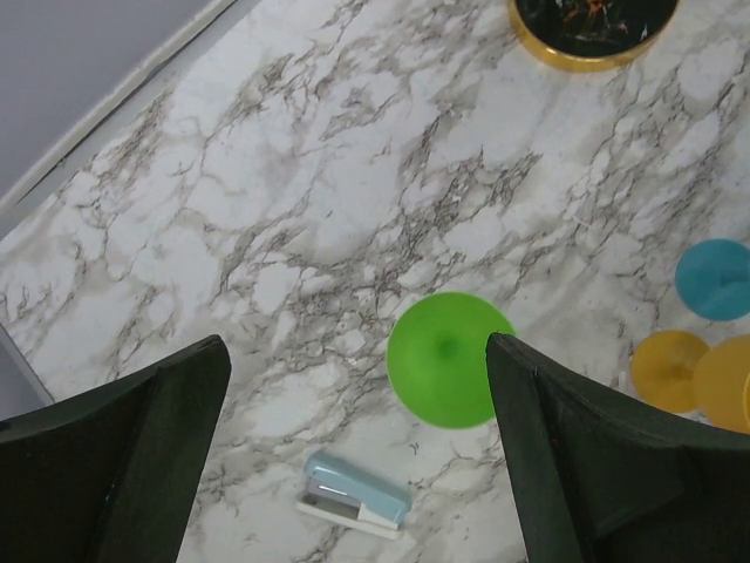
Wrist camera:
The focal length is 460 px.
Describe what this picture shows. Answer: A dark two-jawed gripper is over a white and grey marble-patterned surface with a round green object, a small light blue and white item, blue and yellow rounded objects on the right, and a round black item with a gold rim at the top.
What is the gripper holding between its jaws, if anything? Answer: It doesn't seem to be holding anything
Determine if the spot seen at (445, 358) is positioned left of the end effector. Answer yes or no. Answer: no
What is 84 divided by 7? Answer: 12
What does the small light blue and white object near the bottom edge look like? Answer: A small stapler
